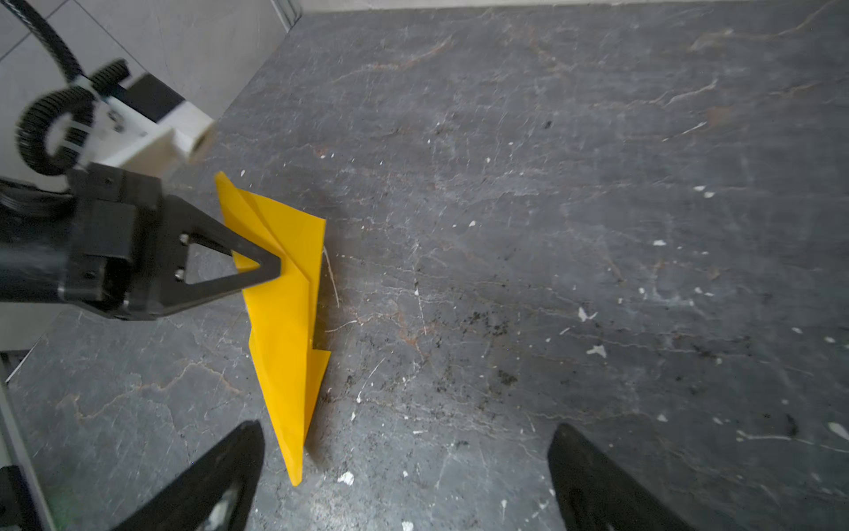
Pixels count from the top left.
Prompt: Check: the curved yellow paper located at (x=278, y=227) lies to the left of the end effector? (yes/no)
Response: Yes.

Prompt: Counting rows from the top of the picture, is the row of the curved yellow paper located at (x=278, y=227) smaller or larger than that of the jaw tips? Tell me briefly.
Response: The row number is smaller for the curved yellow paper located at (x=278, y=227).

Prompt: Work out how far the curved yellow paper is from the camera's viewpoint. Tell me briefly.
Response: About 25.9cm from the camera.

